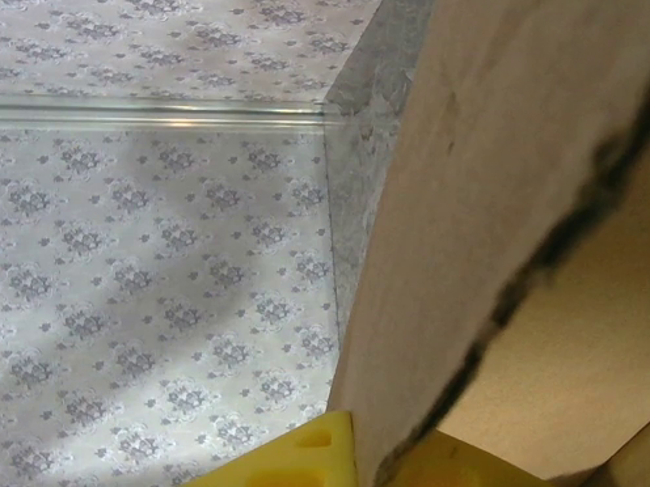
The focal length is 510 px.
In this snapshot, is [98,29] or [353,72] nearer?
[98,29]

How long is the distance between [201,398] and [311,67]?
0.485 meters

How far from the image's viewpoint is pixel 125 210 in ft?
2.456

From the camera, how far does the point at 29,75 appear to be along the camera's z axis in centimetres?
65.3

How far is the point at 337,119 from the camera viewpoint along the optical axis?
2.342ft

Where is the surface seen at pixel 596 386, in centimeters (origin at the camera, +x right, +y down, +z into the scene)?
(10.3, 5.5, 18.7)

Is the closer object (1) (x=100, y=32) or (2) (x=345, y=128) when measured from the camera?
(1) (x=100, y=32)

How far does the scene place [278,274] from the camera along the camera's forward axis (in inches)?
30.97

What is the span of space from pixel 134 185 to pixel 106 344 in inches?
9.00

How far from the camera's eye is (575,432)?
0.675 feet

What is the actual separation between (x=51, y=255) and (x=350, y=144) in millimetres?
436

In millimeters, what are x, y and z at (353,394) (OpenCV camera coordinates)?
(5, 26, 88)

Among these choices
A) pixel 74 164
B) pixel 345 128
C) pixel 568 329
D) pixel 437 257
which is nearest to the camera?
pixel 437 257

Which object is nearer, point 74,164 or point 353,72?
point 353,72

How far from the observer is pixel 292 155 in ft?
2.672

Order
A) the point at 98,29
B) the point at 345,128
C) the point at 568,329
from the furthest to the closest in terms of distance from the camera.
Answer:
the point at 345,128
the point at 98,29
the point at 568,329

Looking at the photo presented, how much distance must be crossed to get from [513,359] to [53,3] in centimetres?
54.3

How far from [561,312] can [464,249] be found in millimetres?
120

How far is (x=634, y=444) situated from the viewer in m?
0.220

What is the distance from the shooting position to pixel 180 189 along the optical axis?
76.9 centimetres

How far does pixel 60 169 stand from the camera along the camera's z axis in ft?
2.414

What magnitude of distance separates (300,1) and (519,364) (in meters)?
0.463

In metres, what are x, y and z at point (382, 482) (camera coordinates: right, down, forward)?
(0.007, 0.031, 0.066)
